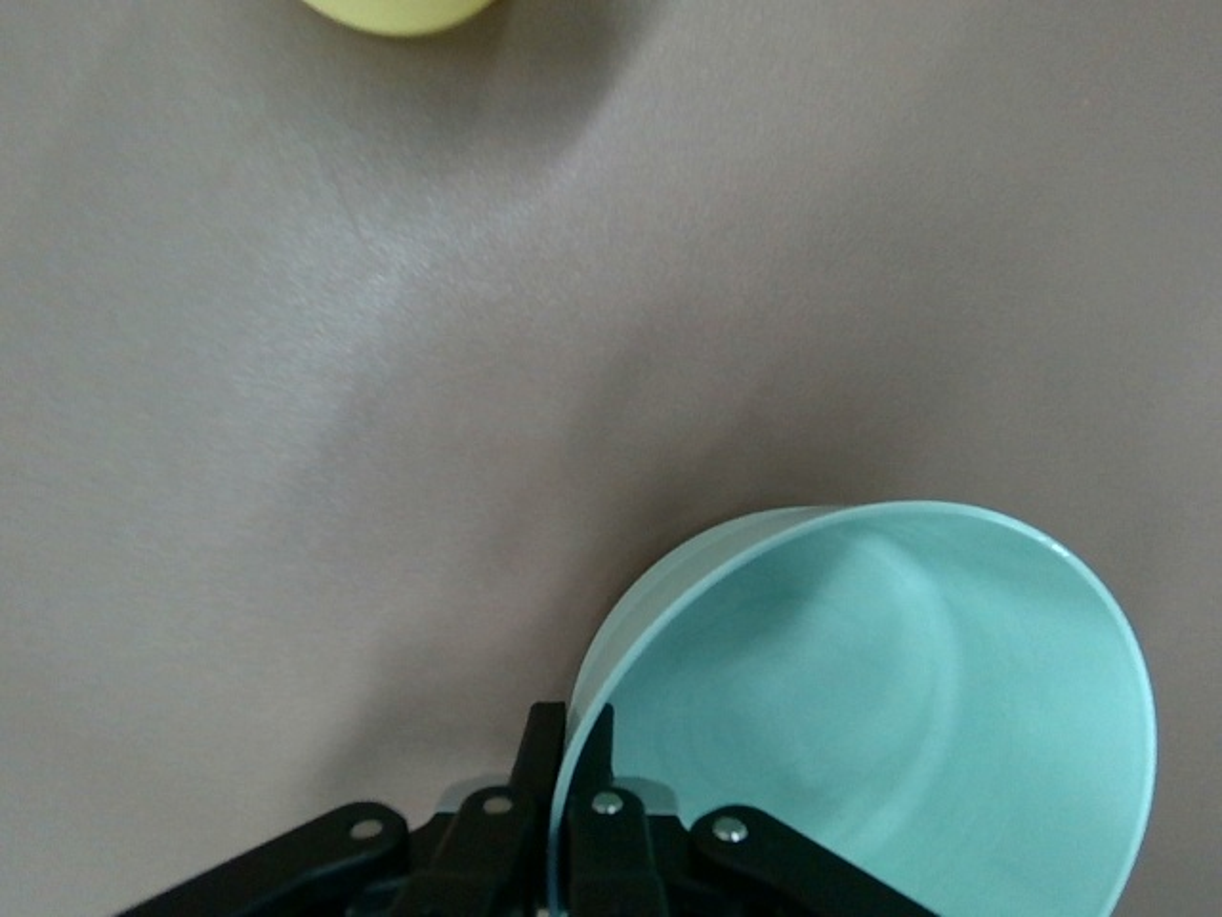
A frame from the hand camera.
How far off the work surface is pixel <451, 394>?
It's 0 mm up.

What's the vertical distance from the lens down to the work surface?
It's 160 mm up.

